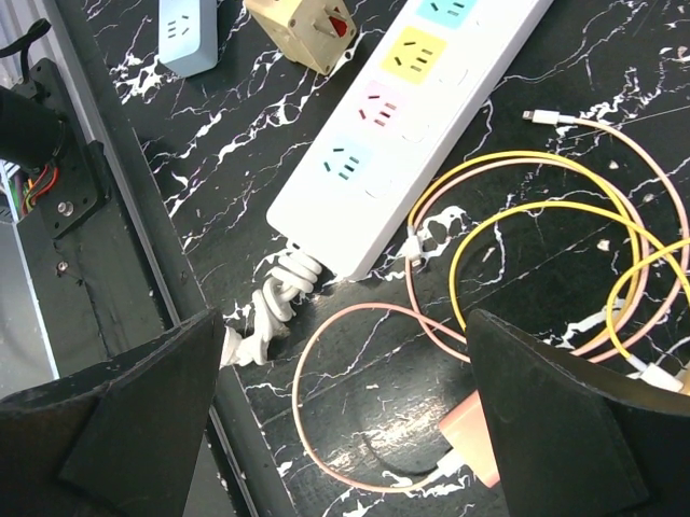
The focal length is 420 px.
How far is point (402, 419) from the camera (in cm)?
27.0
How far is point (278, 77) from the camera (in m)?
0.346
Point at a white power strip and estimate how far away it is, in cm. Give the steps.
Location: (437, 65)
Opposite edges: (357, 78), (454, 144)
Size in pixels = sqrt((454 - 357)^2 + (144 - 78)^2) = 117 px
Real size: about 8.0 cm
Depth = focal length * real size / size in pixels = 420 * 8.0 / 117 = 28.7 cm
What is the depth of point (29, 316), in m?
0.402
